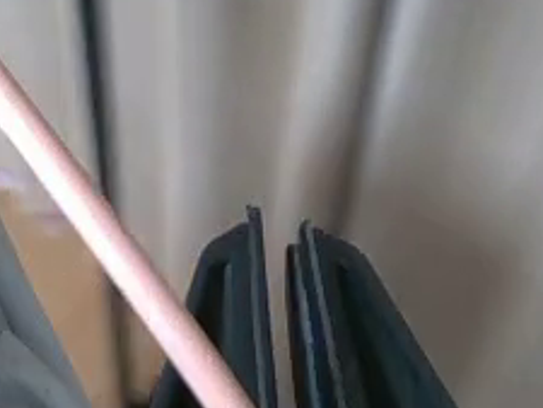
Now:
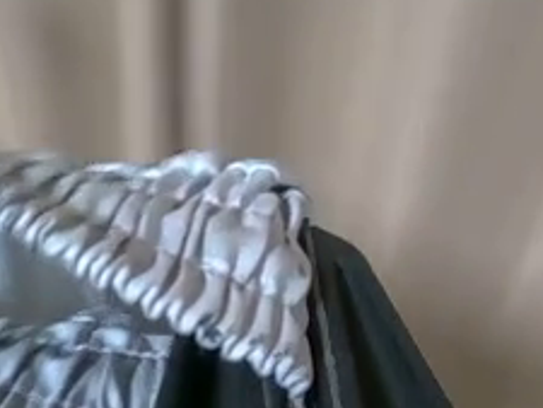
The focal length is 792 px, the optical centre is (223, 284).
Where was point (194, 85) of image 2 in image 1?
[377, 58]
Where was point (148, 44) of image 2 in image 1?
[342, 16]
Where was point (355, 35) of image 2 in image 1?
out of view
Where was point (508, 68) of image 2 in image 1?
out of view
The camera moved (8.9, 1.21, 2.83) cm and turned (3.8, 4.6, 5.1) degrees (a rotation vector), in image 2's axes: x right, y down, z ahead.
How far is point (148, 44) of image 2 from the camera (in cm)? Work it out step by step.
Same point in image 1: (342, 16)
Lens distortion: small
Without the rotation = (342, 16) rotated by (-3.8, -4.6, -5.1) degrees = (255, 69)
Shift in x = 255 - 148 = 107 px
Pixels from centre = 255 - 223 = 32 px
Depth = (focal length * move right - pixels from centre * move ahead) / shift = (792 * 8.9 - 32 * 2.83) / 107 = (7048.8 - 90.56) / 107 = 6958.24 / 107 = 65.0 cm
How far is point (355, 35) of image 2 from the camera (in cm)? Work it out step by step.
Same point in image 1: out of view, so can't triangulate
Depth by eye ~ 55.1 cm
